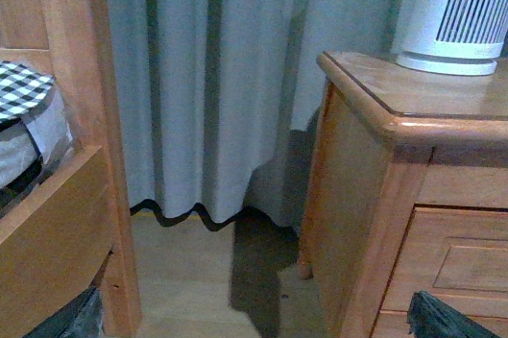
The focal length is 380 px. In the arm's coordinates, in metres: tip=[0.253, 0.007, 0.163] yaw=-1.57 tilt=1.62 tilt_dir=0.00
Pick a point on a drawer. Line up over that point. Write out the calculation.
Drawer: pixel (462, 255)
Going straight down, the gripper lands: below the picture
Gap right in the picture ≈ 0.260 m
Gap up in the picture ≈ 0.270 m
Picture right, in the arm's axes = (cos(yaw), sin(yaw)) = (cos(-1.57), sin(-1.57)) = (0.001, -1.000)
Picture up, in the arm's axes = (-sin(yaw), cos(yaw)) = (1.000, 0.001)
Move = gap right × picture right + gap up × picture up = 0.260 × (0.001, -1.000) + 0.270 × (1.000, 0.001) = (0.270, -0.260) m
Goal = tip + move = (0.253, 0.007) + (0.270, -0.260) = (0.523, -0.253) m
Distance to move = √(0.270² + (-0.260)²) = 0.375 m
Lined up before the move (within 0.02 m)? 0.375 ≥ 0.02, so no
